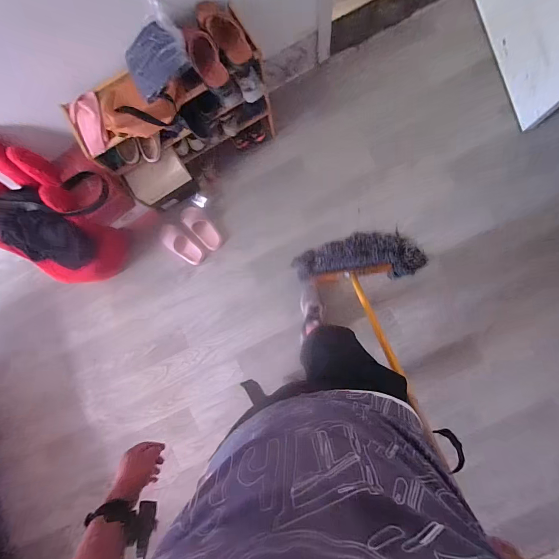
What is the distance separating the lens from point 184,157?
1.423 m

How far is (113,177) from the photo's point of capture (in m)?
1.254

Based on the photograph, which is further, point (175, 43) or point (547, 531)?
point (547, 531)

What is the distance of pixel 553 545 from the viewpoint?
53.61 inches

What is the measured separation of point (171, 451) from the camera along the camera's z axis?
1466 millimetres

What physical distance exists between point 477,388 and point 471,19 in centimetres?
180.0

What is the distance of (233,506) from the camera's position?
271 millimetres

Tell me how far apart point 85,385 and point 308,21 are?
2.022m

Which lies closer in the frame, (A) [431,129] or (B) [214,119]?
(B) [214,119]

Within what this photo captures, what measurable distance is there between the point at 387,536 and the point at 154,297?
60.39 inches

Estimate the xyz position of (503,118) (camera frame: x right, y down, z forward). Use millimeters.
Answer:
(1161, -836, 1660)

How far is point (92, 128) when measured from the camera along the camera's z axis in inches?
44.48

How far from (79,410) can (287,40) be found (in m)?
2.054

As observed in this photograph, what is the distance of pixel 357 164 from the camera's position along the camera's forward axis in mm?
1545

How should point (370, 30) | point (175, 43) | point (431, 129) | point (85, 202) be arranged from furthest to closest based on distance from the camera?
point (370, 30), point (431, 129), point (85, 202), point (175, 43)

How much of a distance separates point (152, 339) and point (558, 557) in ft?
6.742

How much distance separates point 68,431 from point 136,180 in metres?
1.265

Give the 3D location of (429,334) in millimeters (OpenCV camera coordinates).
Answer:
(703, 259, 1498)

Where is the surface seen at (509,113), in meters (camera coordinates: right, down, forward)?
(1.175, -0.847, 1.636)

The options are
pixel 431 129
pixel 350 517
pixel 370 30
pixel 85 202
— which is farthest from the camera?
pixel 370 30

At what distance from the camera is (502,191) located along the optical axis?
1.633 m

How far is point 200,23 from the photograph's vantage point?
3.422 feet

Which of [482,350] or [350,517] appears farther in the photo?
[482,350]
